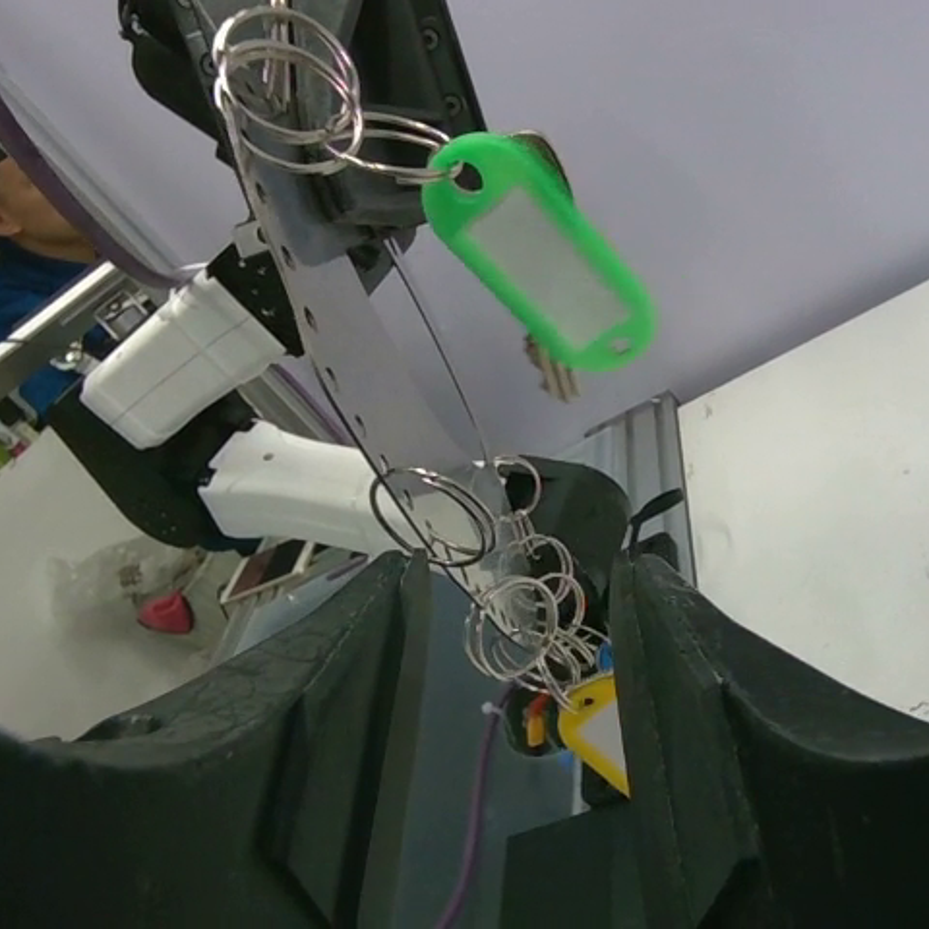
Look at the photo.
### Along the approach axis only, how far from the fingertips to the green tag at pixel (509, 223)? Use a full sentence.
Depth-wise, along the approach, the green tag at pixel (509, 223) lies in front of the fingers by 0.036 m.

